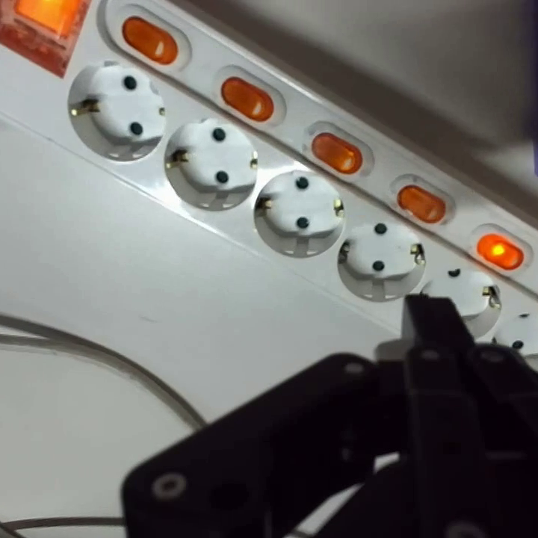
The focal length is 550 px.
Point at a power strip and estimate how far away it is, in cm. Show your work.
Pixel: (115, 75)
Endpoints: (228, 247), (321, 91)
Size in pixels = √((321 − 228)² + (247 − 91)²) = 182 px
Physical size ≈ 7.7 cm
Depth = focal length × physical size / size in pixels = 550 × 7.7 / 182 = 23.3 cm
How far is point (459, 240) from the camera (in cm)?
24.3
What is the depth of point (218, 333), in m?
0.308
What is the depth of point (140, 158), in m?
0.228
